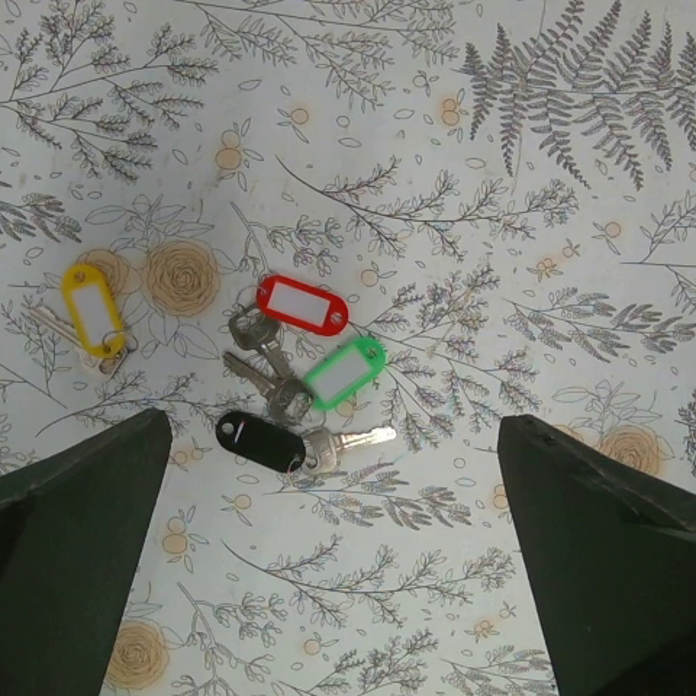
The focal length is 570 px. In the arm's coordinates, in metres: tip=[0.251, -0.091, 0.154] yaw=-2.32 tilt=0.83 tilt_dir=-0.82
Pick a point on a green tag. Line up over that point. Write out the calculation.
Green tag: pixel (357, 363)
Going straight down, the gripper lands at: (312, 377)
Gap right in the picture ≈ 0.023 m
Gap up in the picture ≈ 0.008 m
Picture right, in the arm's axes = (cos(yaw), sin(yaw)) = (cos(-2.32), sin(-2.32)) = (-0.681, -0.732)
Picture up, in the arm's axes = (-sin(yaw), cos(yaw)) = (0.732, -0.681)
Move = gap right × picture right + gap up × picture up = 0.023 × (-0.681, -0.732) + 0.008 × (0.732, -0.681) = (-0.010, -0.022) m
Target = tip + move = (0.251, -0.091) + (-0.010, -0.022) = (0.241, -0.113) m
Length of the move = √((-0.010)² + (-0.022)²) = 0.024 m
Lined up to begin with (within 0.02 m)? 0.024 ≥ 0.02, so no
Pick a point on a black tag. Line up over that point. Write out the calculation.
Black tag: pixel (247, 435)
Going straight down, the gripper lands at: (312, 377)
Gap right in the picture ≈ -0.034 m
Gap up in the picture ≈ -0.030 m
Picture right, in the arm's axes = (cos(yaw), sin(yaw)) = (cos(-2.32), sin(-2.32)) = (-0.681, -0.732)
Picture up, in the arm's axes = (-sin(yaw), cos(yaw)) = (0.732, -0.681)
Move = gap right × picture right + gap up × picture up = -0.034 × (-0.681, -0.732) + (-0.030) × (0.732, -0.681) = (0.001, 0.045) m
Target = tip + move = (0.251, -0.091) + (0.001, 0.045) = (0.252, -0.046) m
Length of the move = √(0.001² + 0.045²) = 0.045 m
Lined up to begin with (within 0.02 m)? 0.045 ≥ 0.02, so no
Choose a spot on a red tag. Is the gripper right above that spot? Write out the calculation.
Red tag: pixel (295, 303)
Going straight down, the gripper lands at: (312, 377)
Gap right in the picture ≈ -0.009 m
Gap up in the picture ≈ 0.038 m
Picture right, in the arm's axes = (cos(yaw), sin(yaw)) = (cos(-2.32), sin(-2.32)) = (-0.681, -0.732)
Picture up, in the arm's axes = (-sin(yaw), cos(yaw)) = (0.732, -0.681)
Move = gap right × picture right + gap up × picture up = -0.009 × (-0.681, -0.732) + 0.038 × (0.732, -0.681) = (0.034, -0.019) m
Target = tip + move = (0.251, -0.091) + (0.034, -0.019) = (0.285, -0.110) m
Length of the move = √(0.034² + (-0.019)²) = 0.039 m
Lined up (within 0.02 m)? 0.039 ≥ 0.02, so no
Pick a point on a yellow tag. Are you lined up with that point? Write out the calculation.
Yellow tag: pixel (89, 300)
Going straight down, the gripper lands at: (312, 377)
Gap right in the picture ≈ -0.113 m
Gap up in the picture ≈ 0.039 m
Picture right, in the arm's axes = (cos(yaw), sin(yaw)) = (cos(-2.32), sin(-2.32)) = (-0.681, -0.732)
Picture up, in the arm's axes = (-sin(yaw), cos(yaw)) = (0.732, -0.681)
Move = gap right × picture right + gap up × picture up = -0.113 × (-0.681, -0.732) + 0.039 × (0.732, -0.681) = (0.106, 0.056) m
Target = tip + move = (0.251, -0.091) + (0.106, 0.056) = (0.357, -0.035) m
Length of the move = √(0.106² + 0.056²) = 0.120 m
Lined up (within 0.02 m)? 0.120 ≥ 0.02, so no
